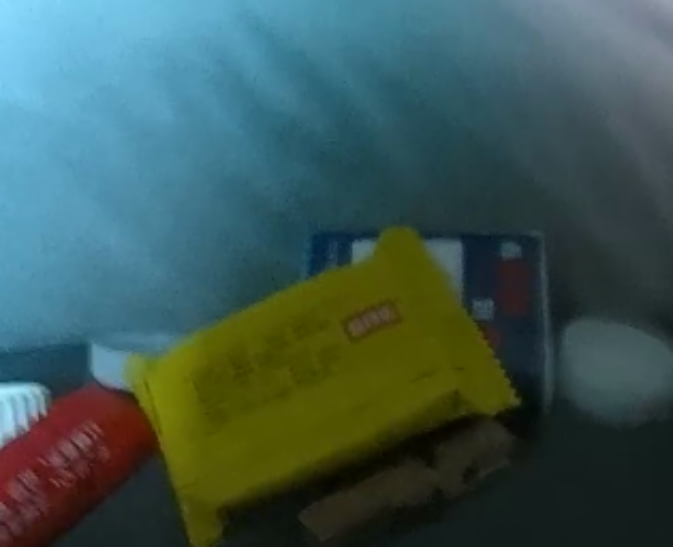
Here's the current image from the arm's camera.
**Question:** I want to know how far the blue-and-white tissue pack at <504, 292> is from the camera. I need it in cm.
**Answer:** 24.3

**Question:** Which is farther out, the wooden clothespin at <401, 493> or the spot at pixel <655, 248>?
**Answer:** spot at pixel <655, 248>

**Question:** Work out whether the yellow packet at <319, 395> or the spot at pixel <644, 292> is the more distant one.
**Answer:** spot at pixel <644, 292>

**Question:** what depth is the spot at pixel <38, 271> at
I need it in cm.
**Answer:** 24.2

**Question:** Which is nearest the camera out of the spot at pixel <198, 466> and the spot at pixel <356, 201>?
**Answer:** spot at pixel <198, 466>

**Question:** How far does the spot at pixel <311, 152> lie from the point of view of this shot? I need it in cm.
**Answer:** 24.4

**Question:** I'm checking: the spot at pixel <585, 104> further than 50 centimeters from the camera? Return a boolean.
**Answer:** False

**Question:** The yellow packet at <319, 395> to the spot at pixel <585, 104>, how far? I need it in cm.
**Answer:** 13.3

